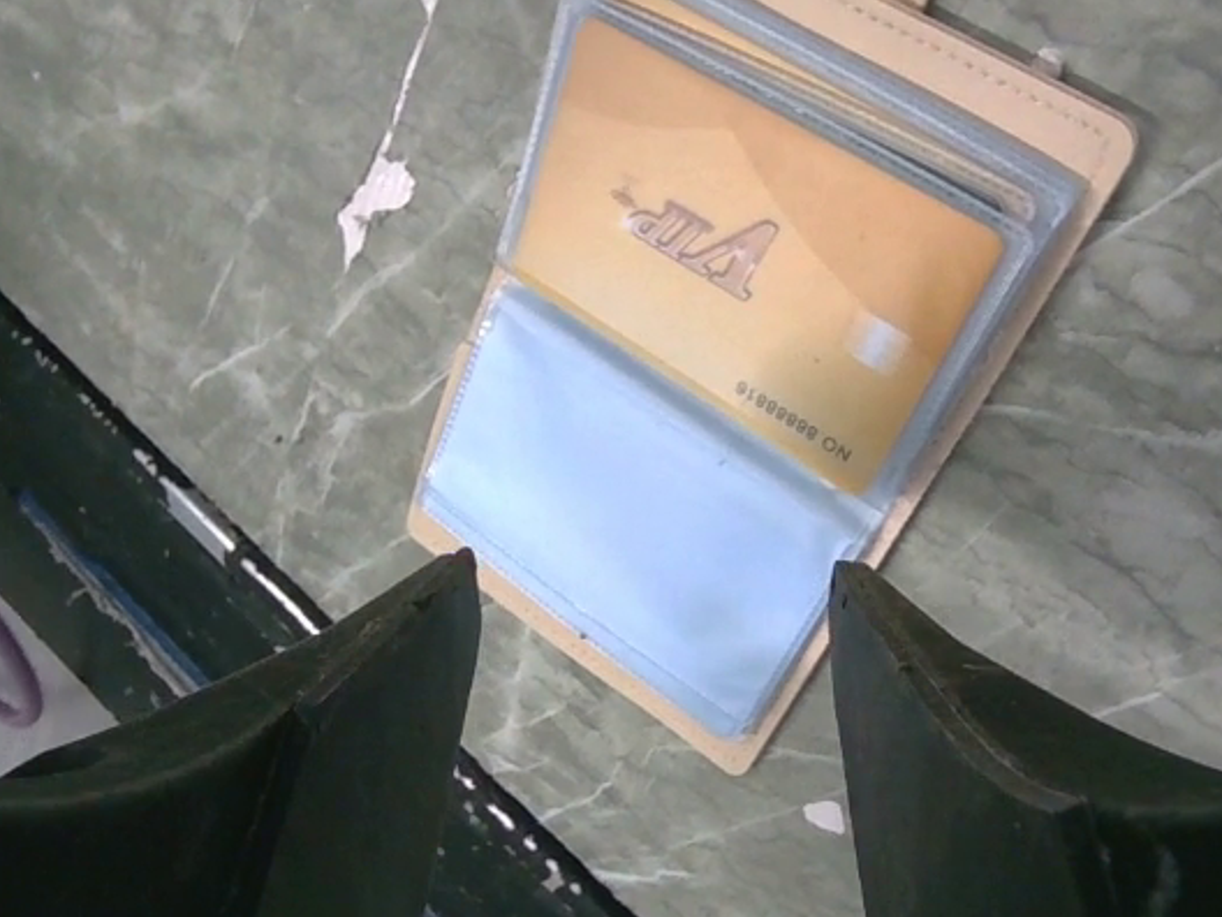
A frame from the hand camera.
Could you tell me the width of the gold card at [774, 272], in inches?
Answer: 2 inches
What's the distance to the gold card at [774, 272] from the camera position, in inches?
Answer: 7 inches
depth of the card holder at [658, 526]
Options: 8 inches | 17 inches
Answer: 8 inches
